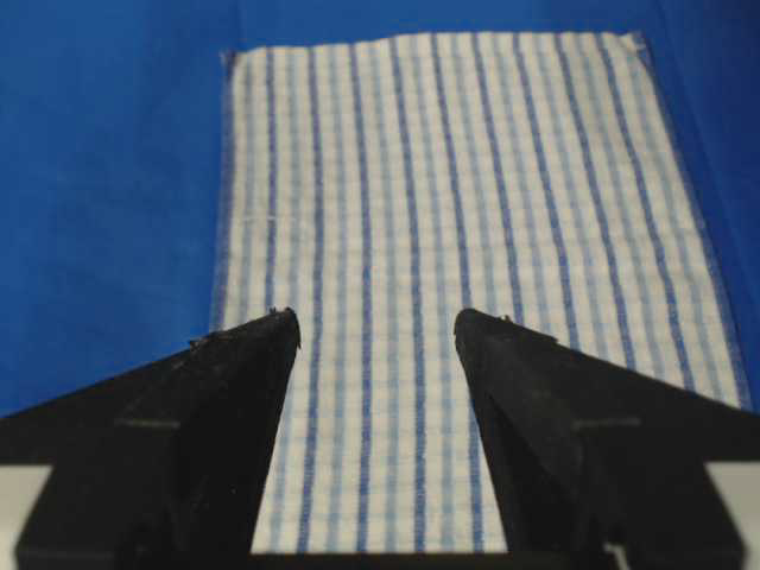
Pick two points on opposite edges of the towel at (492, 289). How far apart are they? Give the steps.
True size ≈ 27.2 cm
Edges: (214, 313), (716, 270)
Apparent size = √((716 − 214)² + (313 − 270)²) = 504 px
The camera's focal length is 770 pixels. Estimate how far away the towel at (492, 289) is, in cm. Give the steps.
Distance = focal length × true size / apparent size = 770 × 27.2 / 504 = 41.6 cm
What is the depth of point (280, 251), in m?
0.43
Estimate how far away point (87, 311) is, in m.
0.41
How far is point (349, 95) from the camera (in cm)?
47.8
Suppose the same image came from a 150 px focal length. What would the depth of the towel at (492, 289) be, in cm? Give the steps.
Distance = focal length × true size / apparent size = 150 × 27.2 / 504 = 8.1 cm
